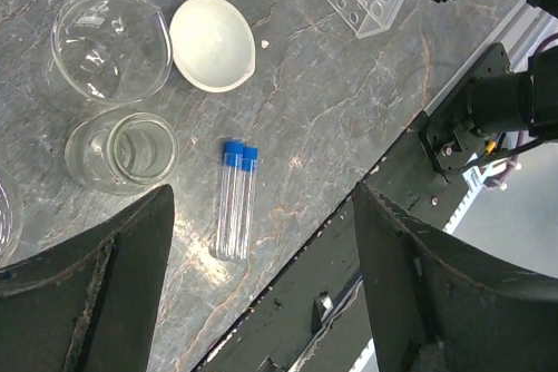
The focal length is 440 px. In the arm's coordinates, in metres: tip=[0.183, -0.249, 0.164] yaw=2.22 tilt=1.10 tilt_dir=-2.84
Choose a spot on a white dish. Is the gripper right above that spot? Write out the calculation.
White dish: at (212, 41)
Going straight down, the gripper lands at: (130, 193)
Error right in the image ≈ 0.047 m
Error up in the image ≈ 0.104 m
Image right, in the arm's axes = (cos(yaw), sin(yaw)) = (cos(2.22), sin(2.22)) = (-0.605, 0.797)
Image up, in the arm's axes = (-sin(yaw), cos(yaw)) = (-0.797, -0.605)
Move = error right × image right + error up × image up = 0.047 × (-0.605, 0.797) + 0.104 × (-0.797, -0.605) = (-0.111, -0.025) m
New position = tip + move = (0.183, -0.249) + (-0.111, -0.025) = (0.072, -0.274) m
Length of the move = √((-0.111)² + (-0.025)²) = 0.114 m
Lined up (within 0.02 m)? 0.114 ≥ 0.02, so no
